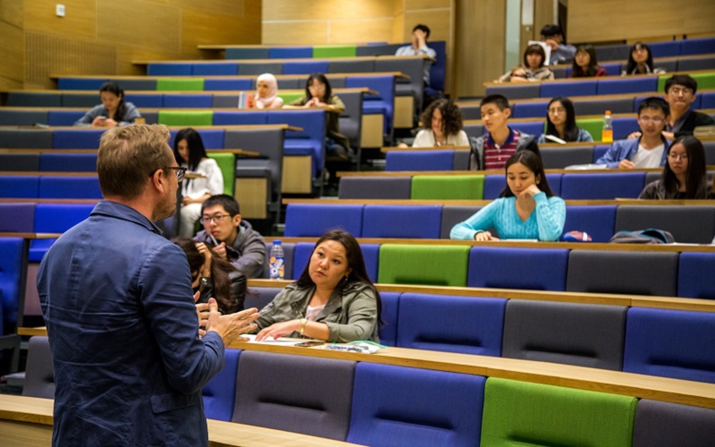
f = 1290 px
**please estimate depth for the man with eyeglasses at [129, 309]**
Approx. 4.22 m.

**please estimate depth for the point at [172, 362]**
Approx. 4.19 m.

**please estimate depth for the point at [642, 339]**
Approx. 5.71 m.

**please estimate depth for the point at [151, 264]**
Approx. 4.21 m.

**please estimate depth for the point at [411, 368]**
Approx. 5.37 m.

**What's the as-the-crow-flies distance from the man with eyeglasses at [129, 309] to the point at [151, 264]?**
Approx. 0.17 m.

